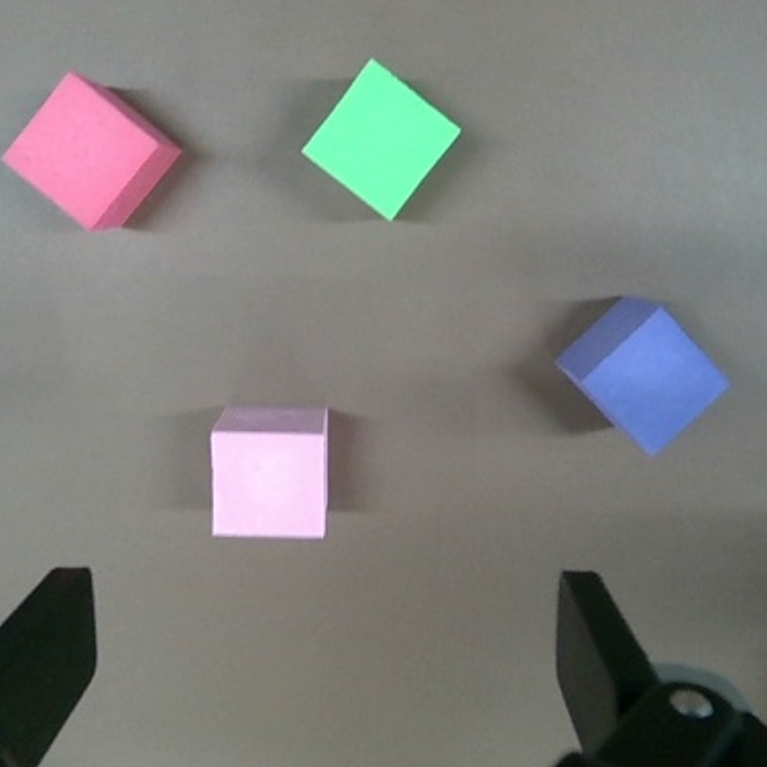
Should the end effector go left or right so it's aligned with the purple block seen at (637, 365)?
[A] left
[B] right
[B] right
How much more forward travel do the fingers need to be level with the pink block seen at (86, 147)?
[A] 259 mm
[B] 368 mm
[A] 259 mm
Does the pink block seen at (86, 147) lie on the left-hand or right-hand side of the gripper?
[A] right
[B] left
[B] left
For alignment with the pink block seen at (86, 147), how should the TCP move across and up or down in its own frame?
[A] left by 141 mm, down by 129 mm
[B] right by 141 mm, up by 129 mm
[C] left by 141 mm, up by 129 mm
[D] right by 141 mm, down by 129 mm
[C] left by 141 mm, up by 129 mm
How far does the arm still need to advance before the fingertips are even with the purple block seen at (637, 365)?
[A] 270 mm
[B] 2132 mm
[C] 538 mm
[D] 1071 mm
[A] 270 mm
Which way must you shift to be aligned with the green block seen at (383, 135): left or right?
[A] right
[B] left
[A] right
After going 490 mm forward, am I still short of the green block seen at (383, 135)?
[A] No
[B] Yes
[A] No
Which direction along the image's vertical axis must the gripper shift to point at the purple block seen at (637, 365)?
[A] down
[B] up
[B] up
